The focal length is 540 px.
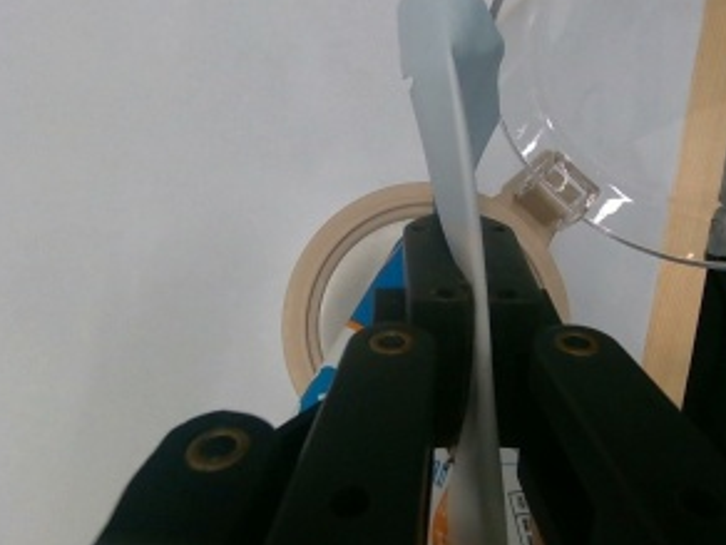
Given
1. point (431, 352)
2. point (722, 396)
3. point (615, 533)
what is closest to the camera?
point (615, 533)

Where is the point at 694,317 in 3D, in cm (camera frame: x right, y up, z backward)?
(16.4, -2.2, -25.0)

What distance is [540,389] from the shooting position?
7.0 centimetres

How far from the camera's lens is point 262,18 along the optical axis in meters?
0.251

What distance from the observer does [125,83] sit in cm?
24.5

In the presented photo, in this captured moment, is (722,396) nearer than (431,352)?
No

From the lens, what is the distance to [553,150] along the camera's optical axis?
0.132m

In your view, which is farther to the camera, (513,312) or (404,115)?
(404,115)

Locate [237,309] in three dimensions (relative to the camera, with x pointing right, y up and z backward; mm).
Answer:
(-53, -16, -237)

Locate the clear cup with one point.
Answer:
(684, 135)

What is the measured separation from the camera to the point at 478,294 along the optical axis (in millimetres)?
86

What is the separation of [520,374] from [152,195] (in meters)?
0.201

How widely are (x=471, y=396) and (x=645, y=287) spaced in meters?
0.201

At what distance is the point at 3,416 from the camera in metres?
0.231

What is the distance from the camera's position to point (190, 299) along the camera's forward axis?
0.778ft

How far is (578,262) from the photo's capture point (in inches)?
9.65

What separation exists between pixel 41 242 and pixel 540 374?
0.230m

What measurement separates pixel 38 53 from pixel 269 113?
10.0 cm

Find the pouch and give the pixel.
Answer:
(453,172)
